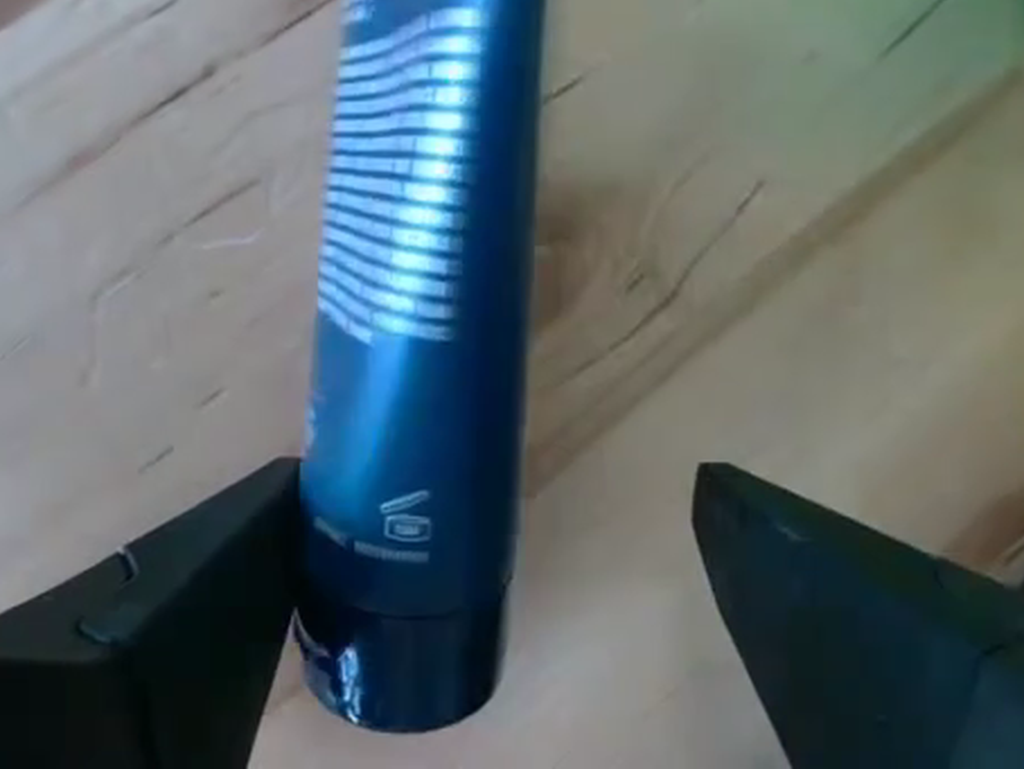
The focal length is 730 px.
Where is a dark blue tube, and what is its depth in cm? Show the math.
Pixel: (425, 296)
Endpoints: (314, 336), (524, 348)
Span in the image = √((524 - 314)² + (348 - 336)²) = 210 px
Real span ≈ 2.6 cm
Distance = focal length · real span / span in the image = 730 · 2.6 / 210 = 9.0 cm
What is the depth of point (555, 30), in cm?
10.2
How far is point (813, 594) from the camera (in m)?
0.075
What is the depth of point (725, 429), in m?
0.125
